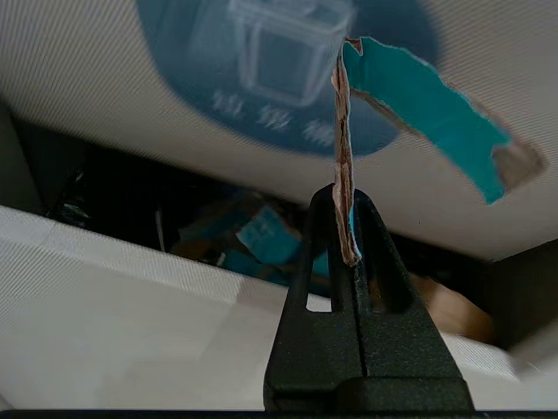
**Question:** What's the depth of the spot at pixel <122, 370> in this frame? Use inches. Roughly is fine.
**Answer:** Maybe 10 inches.

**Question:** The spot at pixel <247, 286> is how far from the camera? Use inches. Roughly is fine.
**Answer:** 7 inches, roughly.

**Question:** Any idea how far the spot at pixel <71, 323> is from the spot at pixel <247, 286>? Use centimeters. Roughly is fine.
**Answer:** I'd say 10 centimeters.

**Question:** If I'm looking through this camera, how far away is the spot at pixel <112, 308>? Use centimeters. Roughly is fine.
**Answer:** The spot at pixel <112, 308> sits about 19 centimeters away.

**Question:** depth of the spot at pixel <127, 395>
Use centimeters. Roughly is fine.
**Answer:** About 28 centimeters.

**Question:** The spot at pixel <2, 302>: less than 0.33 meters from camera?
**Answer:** Yes.

